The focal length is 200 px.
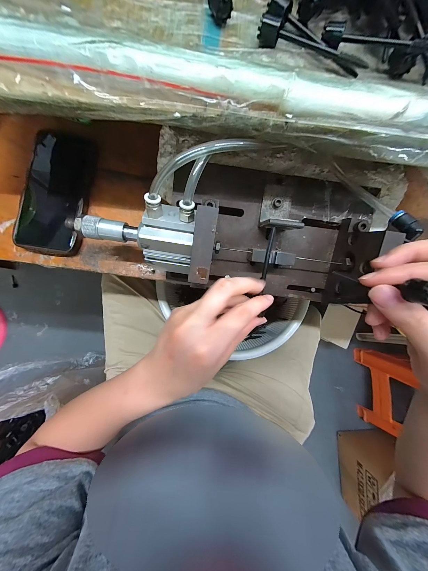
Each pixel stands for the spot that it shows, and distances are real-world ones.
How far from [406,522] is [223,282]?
0.299 m

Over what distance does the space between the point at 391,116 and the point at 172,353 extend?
0.804 ft

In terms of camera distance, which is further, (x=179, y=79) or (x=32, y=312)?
(x=32, y=312)

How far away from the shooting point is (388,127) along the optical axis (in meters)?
0.153

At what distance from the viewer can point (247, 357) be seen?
45.3cm

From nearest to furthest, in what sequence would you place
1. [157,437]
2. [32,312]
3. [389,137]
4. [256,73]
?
[256,73] → [389,137] → [157,437] → [32,312]

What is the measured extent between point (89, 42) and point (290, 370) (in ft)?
1.723

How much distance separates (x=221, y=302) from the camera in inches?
6.00

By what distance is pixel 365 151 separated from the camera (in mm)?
168

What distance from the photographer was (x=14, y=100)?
0.156 meters

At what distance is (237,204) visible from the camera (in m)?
0.242

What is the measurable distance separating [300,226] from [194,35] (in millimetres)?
178

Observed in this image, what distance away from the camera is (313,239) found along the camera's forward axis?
252mm

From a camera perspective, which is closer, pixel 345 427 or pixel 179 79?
pixel 179 79

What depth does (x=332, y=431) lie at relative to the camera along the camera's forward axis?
105.9cm

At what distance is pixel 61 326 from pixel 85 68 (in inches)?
45.40

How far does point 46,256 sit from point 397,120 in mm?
395

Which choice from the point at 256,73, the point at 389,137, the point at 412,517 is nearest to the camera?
the point at 256,73

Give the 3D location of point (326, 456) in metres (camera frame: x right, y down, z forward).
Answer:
(0.612, 0.930, 1.082)

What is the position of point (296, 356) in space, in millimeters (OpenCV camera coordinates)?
(185, 159, 448)

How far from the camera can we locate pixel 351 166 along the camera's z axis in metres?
0.251

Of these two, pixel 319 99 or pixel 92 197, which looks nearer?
pixel 319 99

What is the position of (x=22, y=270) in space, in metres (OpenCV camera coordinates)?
(-0.911, -0.072, 0.946)
